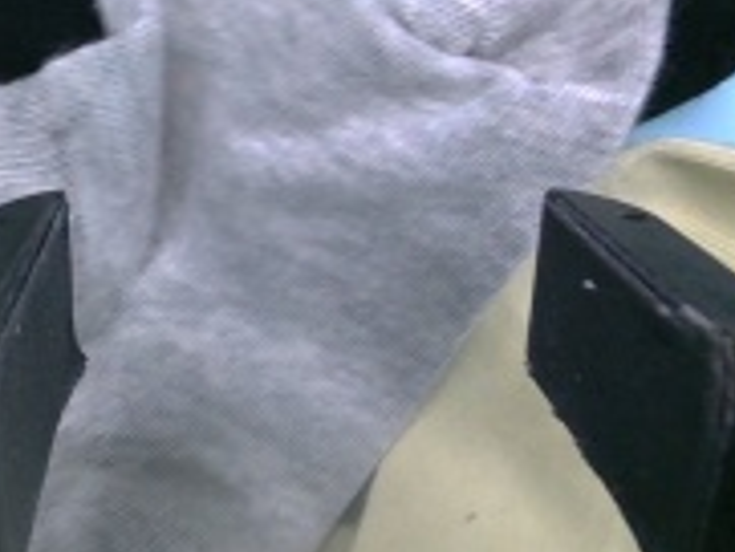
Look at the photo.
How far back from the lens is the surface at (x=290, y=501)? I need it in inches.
5.5
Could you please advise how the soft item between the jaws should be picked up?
Please pinch a fold of the fabric gently and lift it slowly so that it doesn't snag or drag other items along.
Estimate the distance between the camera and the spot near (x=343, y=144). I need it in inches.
4.7
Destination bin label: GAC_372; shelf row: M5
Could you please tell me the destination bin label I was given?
The destination bin label is GAC_372.
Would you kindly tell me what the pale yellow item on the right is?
A piece of fabric
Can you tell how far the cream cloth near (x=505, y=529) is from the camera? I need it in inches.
5.8
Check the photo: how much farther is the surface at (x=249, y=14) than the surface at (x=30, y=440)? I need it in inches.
1.4
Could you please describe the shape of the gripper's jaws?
The jaws are blocky and flat-sided, with angular edges.
